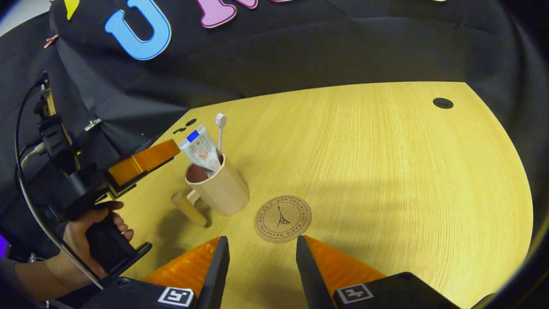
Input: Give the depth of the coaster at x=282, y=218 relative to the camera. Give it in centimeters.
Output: Roughly 30.0 centimeters from the viewpoint.
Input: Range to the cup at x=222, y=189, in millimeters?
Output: The camera is 313 millimeters from the cup at x=222, y=189.
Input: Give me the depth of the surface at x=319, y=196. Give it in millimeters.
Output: Approximately 307 millimeters.
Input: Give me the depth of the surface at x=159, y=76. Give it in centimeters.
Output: About 67.5 centimeters from the camera.
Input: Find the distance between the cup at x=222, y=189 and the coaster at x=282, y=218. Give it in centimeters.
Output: Approximately 10.7 centimeters.
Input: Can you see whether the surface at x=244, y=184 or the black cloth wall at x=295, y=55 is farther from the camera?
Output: It would be the black cloth wall at x=295, y=55.
